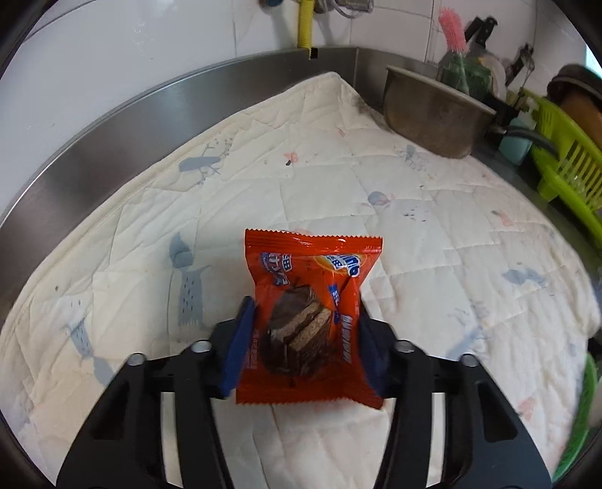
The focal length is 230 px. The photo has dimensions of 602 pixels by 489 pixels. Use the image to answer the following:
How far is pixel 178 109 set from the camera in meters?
0.145

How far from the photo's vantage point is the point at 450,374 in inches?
2.44

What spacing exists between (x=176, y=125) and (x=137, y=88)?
0.052 meters

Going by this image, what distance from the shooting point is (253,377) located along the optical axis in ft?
0.308

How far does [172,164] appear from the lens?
161 mm

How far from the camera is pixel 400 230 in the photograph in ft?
0.607

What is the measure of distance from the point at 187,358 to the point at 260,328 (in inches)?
1.59

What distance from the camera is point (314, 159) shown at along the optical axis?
0.244 meters

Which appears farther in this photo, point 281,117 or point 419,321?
point 281,117

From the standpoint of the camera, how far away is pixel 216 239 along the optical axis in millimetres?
173

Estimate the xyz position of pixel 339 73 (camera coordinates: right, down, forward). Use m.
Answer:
(0.065, -0.300, 0.328)

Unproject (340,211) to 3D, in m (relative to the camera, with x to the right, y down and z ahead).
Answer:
(0.032, -0.027, 0.196)

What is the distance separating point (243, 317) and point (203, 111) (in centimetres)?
17.6

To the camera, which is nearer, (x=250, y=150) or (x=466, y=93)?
(x=250, y=150)

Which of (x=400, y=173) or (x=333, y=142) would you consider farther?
(x=333, y=142)

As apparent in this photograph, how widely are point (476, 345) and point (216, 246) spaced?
0.211 metres

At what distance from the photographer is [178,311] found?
0.450 ft
